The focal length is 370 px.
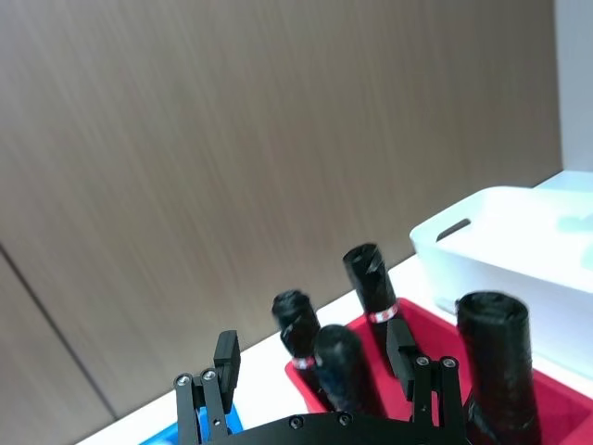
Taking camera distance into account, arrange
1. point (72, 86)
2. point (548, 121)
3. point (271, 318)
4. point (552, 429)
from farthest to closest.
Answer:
point (548, 121) > point (271, 318) > point (72, 86) > point (552, 429)

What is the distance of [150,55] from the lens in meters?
0.445

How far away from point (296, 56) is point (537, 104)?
0.540m

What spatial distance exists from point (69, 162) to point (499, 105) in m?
0.730

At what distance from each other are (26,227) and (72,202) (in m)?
0.057

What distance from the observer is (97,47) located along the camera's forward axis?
42.1cm

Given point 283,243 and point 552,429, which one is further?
point 283,243

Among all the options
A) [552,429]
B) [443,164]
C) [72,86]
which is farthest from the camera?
[443,164]

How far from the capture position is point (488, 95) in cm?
68.3

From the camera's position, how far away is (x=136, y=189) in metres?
0.468

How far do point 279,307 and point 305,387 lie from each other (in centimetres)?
8.9

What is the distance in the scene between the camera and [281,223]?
1.842ft

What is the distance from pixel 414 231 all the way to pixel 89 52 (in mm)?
468

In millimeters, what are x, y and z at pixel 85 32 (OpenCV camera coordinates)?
(-243, -212, 414)

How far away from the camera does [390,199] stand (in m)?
0.639

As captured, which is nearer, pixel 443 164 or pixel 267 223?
pixel 267 223

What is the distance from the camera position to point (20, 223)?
42.1cm

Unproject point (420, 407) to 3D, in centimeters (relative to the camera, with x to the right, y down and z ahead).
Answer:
(4.7, 7.3, 14.0)

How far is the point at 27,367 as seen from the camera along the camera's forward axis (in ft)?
1.474

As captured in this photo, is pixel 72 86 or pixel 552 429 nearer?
pixel 552 429

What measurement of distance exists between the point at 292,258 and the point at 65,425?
0.381m

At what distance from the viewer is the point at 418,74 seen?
61.1cm

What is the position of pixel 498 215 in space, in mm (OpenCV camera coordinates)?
(321, -4, 578)
